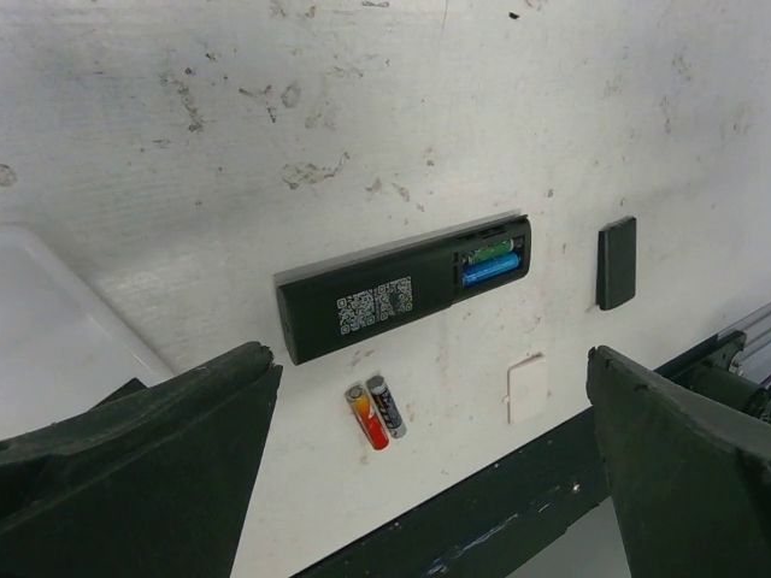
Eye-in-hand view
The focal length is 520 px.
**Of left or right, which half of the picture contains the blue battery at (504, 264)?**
Right.

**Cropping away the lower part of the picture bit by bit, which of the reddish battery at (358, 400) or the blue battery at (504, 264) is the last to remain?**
The blue battery.

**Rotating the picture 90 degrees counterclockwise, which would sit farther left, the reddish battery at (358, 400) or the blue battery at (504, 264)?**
The blue battery.

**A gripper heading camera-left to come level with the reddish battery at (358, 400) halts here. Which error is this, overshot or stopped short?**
Stopped short.

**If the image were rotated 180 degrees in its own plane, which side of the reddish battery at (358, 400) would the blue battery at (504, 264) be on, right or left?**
Left.

